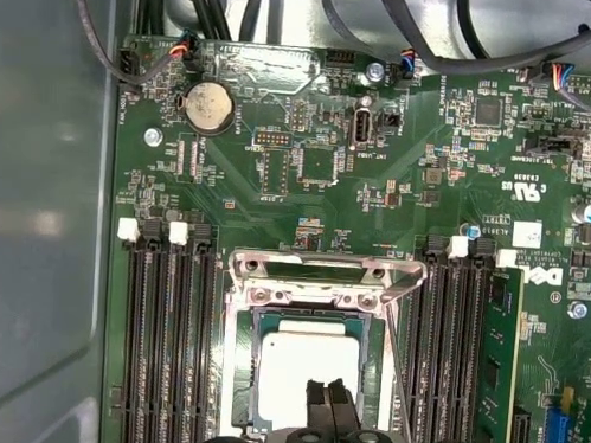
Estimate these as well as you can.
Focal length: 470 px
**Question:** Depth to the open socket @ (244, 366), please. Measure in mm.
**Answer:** 207

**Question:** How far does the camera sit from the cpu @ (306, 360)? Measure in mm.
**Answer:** 201

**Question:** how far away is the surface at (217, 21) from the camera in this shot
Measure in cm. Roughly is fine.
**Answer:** 22

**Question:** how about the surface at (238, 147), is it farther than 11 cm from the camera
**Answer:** Yep.

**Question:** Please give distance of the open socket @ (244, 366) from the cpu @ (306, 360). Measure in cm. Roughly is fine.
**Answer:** 3

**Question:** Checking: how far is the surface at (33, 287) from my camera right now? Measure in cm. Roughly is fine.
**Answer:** 15

